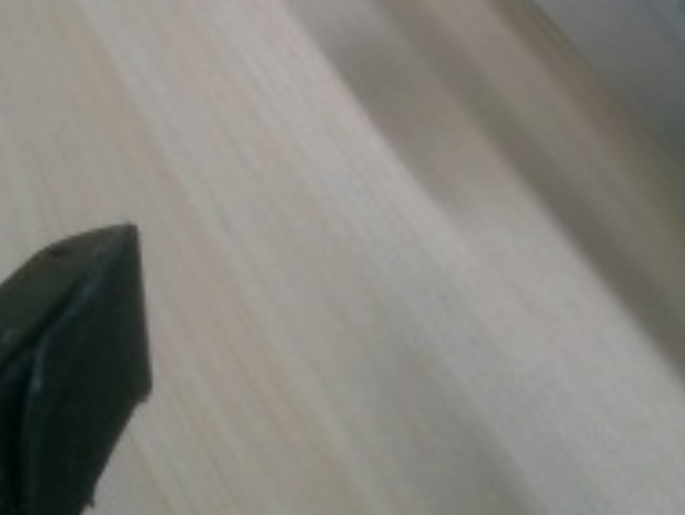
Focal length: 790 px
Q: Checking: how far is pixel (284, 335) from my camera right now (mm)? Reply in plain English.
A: Pixel (284, 335) appears at a camera distance of 184 mm.
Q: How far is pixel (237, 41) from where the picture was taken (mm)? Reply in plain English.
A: Along the camera's viewing axis, pixel (237, 41) is 212 mm out.
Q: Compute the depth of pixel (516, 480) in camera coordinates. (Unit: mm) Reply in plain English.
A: The estimated depth of pixel (516, 480) from the camera is 172 mm.
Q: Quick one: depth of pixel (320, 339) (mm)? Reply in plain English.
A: Pixel (320, 339) has a depth from the camera of 184 mm.
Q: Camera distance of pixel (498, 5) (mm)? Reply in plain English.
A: Pixel (498, 5) is at a depth of 212 mm.
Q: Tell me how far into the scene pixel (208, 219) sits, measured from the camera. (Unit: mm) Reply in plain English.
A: From the viewpoint of this photo, pixel (208, 219) is 194 mm away.
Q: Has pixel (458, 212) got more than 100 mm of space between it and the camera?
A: Yes.
